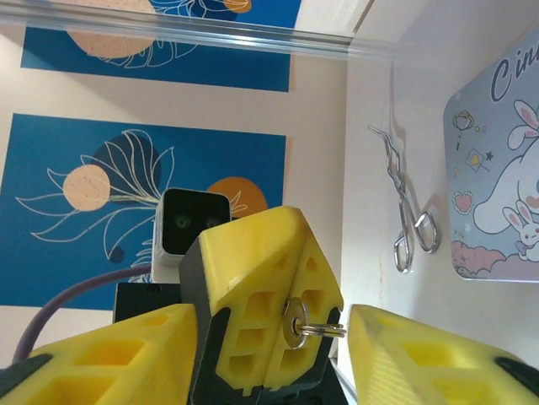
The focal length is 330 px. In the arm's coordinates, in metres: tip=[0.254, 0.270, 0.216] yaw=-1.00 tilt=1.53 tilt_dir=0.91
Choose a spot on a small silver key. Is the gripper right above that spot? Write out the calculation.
Small silver key: pixel (295, 324)
Where the gripper would land: right of the picture
Error right in the picture ≈ -0.012 m
Error up in the picture ≈ 0.005 m
Picture right, in the arm's axes = (cos(yaw), sin(yaw)) = (cos(-1.00), sin(-1.00)) = (0.540, -0.841)
Picture up, in the arm's axes = (-sin(yaw), cos(yaw)) = (0.841, 0.540)
Move = error right · picture right + error up · picture up = -0.012 · (0.540, -0.841) + 0.005 · (0.841, 0.540) = (-0.002, 0.013) m
New position = tip + move = (0.254, 0.270) + (-0.002, 0.013) = (0.252, 0.283) m
Length of the move = √((-0.002)² + 0.013²) = 0.013 m
Lined up (within 0.02 m)? 0.013 < 0.02, so yes
